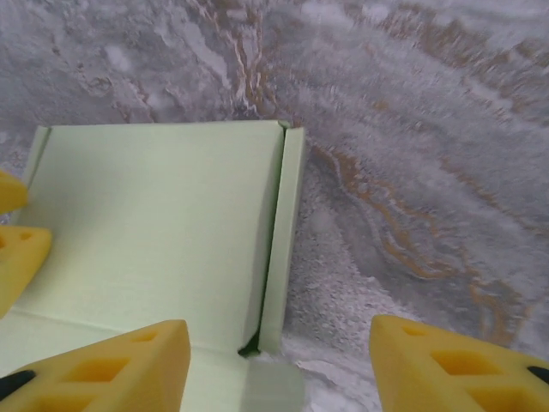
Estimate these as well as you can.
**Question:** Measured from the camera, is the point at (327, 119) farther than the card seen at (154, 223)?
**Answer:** yes

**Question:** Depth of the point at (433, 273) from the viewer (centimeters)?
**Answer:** roughly 16.4 centimeters

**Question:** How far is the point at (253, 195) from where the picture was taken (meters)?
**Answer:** roughly 0.145 meters

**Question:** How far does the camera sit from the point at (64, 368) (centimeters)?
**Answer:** roughly 6.6 centimeters

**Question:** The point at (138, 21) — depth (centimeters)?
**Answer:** roughly 25.6 centimeters

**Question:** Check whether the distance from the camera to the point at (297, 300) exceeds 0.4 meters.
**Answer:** no

